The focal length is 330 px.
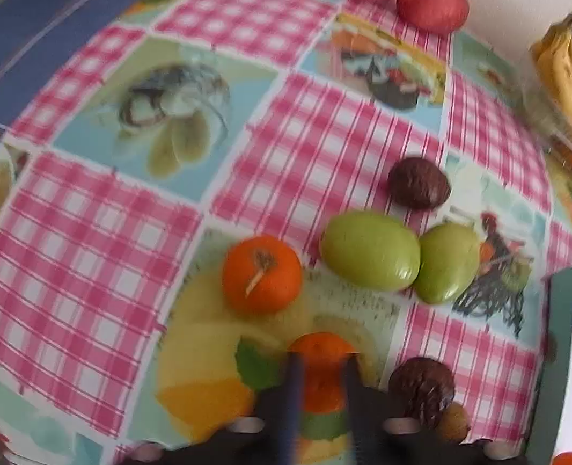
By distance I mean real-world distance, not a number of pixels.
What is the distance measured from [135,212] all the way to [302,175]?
0.096 metres

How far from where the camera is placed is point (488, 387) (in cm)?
16.5

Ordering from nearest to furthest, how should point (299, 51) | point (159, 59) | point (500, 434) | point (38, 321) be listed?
point (38, 321)
point (500, 434)
point (159, 59)
point (299, 51)

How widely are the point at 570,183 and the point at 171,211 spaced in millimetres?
381

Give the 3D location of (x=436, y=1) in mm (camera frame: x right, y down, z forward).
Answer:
(142, -243, 250)

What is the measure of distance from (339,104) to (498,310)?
179mm

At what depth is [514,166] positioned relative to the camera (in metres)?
0.234

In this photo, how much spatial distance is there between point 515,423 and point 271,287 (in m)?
0.198

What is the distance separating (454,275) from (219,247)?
0.398ft

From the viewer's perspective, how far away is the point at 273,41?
22.8cm

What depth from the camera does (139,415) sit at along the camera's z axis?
0.422 ft

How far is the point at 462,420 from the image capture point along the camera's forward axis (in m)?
0.133

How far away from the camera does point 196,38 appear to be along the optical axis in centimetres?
21.8

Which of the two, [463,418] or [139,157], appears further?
[139,157]

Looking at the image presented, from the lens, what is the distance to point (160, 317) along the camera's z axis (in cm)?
14.8

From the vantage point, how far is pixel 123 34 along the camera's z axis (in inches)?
8.35

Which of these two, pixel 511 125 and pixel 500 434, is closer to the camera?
pixel 500 434

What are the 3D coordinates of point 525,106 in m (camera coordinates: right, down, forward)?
(0.238, -0.140, 0.254)

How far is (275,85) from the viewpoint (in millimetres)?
212

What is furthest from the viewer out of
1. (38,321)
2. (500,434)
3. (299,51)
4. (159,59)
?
(299,51)

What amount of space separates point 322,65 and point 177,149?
126 millimetres

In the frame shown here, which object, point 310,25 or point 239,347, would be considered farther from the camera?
point 310,25

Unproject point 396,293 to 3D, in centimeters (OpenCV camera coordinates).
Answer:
(6.3, 3.4, 17.6)
